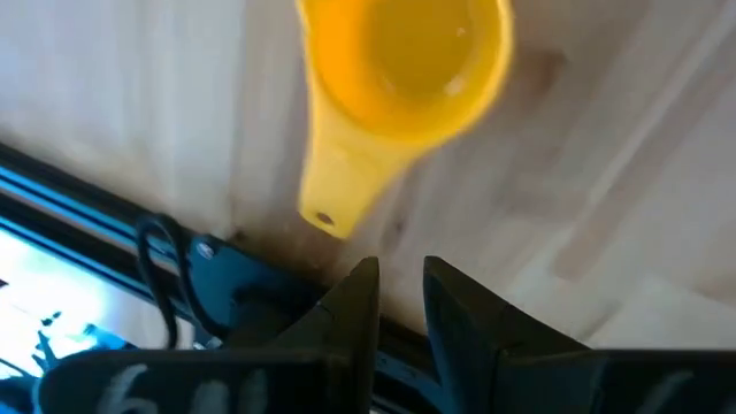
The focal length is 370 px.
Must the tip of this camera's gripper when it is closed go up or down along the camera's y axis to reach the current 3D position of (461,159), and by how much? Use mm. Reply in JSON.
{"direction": "up", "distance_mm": 44}

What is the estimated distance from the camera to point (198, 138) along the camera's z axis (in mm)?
224

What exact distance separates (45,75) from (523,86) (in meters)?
0.286

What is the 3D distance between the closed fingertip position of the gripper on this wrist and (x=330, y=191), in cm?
7.5

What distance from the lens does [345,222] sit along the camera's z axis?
0.605 feet

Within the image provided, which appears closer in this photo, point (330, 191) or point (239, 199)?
point (330, 191)

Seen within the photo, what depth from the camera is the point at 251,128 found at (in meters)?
0.209

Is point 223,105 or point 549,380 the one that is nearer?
point 549,380

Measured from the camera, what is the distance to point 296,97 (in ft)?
0.628

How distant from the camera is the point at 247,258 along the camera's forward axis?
0.230m

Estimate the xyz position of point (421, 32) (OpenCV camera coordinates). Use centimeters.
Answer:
(2.1, -7.5, 15.7)

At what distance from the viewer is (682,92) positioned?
14.2cm

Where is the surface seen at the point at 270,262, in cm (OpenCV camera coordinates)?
(-6.3, 3.3, 23.4)

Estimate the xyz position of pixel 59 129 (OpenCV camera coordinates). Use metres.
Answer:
(-0.217, -0.056, 0.256)

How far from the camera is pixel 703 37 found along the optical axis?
0.435ft

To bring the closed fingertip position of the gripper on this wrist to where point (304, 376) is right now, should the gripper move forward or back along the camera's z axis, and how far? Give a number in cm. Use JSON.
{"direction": "back", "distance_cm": 7.4}

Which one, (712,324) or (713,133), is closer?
(713,133)

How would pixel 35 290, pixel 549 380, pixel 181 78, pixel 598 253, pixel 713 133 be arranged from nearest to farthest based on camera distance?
pixel 549 380 → pixel 713 133 → pixel 598 253 → pixel 181 78 → pixel 35 290

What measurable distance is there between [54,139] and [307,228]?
7.82 inches

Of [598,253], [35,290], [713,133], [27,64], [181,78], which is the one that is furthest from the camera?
[35,290]

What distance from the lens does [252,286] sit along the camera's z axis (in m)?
0.237

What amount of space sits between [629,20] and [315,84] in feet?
0.392

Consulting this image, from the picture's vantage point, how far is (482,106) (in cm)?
13.1

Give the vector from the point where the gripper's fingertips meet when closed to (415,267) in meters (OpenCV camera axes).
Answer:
(0.017, 0.015, 0.113)

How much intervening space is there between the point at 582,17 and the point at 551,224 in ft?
0.302

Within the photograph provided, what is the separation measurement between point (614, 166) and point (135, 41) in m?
0.252

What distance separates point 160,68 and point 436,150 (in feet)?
0.526
